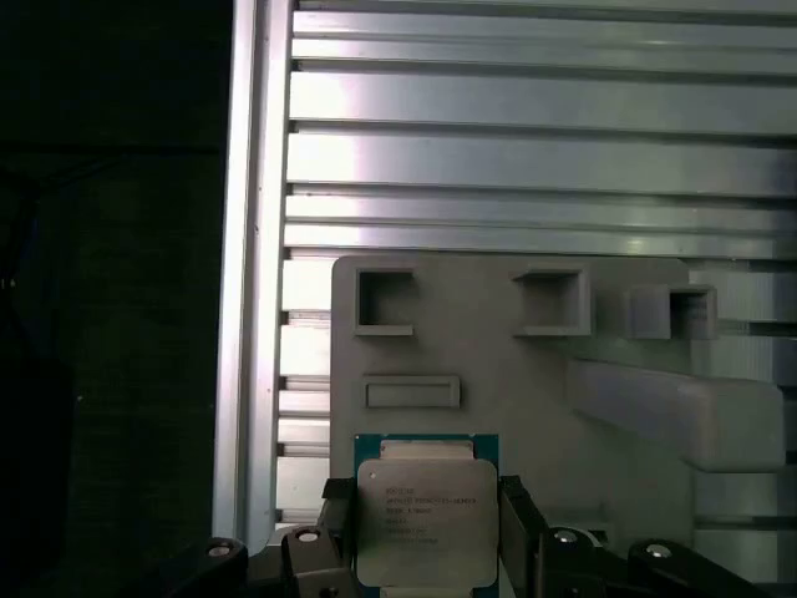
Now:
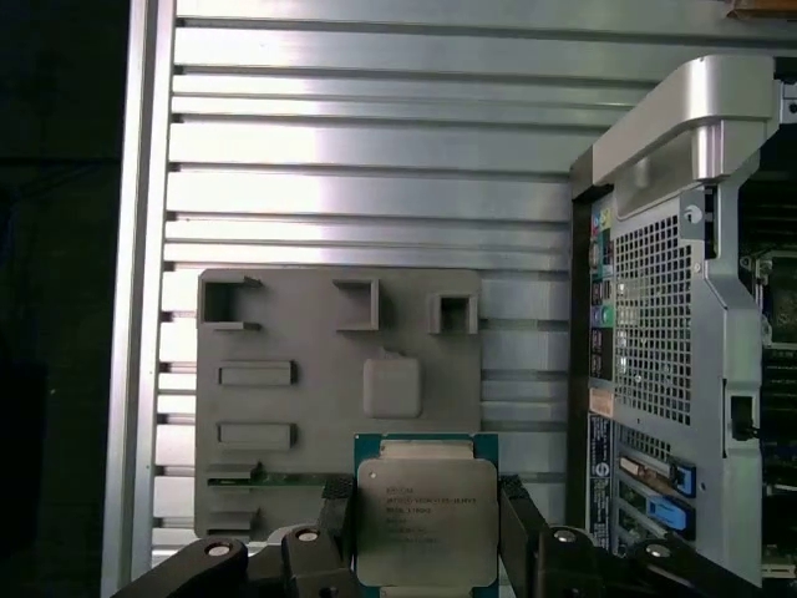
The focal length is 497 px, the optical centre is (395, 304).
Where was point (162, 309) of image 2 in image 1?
[282, 308]
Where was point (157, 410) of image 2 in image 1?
[277, 438]
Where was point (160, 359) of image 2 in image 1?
[279, 372]
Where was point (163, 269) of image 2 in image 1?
[283, 257]
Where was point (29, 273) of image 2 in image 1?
[55, 271]
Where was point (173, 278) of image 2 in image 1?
[296, 268]
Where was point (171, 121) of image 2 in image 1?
[290, 71]
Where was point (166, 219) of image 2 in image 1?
[285, 194]
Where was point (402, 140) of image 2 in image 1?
[585, 94]
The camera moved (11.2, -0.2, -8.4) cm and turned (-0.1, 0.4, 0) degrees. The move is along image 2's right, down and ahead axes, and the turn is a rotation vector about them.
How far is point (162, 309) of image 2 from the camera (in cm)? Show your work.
Same point in image 1: (282, 308)
Lens distortion: small
With the camera's turn undone = (282, 308) rotated by (0.1, -0.4, 0) degrees = (278, 307)
Shift in x = 278 - 162 = 116 px
Pixels from centre = 278 - 395 = -117 px
Depth = (focal length × move right - pixels from centre × move ahead) / shift = (497 × 11.2 - (-117) × (-8.4)) / 116 = (5566.4 - 982.8) / 116 = 4583.6 / 116 = 39.5 cm
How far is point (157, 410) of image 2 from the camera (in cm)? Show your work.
Same point in image 1: (277, 438)
Lens distortion: small
With the camera's turn undone = (277, 438) rotated by (0.1, -0.4, 0) degrees = (273, 437)
Shift in x = 273 - 157 = 116 px
Pixels from centre = 273 - 395 = -122 px
Depth = (focal length × move right - pixels from centre × move ahead) / shift = (497 × 11.2 - (-122) × (-8.4)) / 116 = (5566.4 - 1024.8) / 116 = 4541.6 / 116 = 39.2 cm
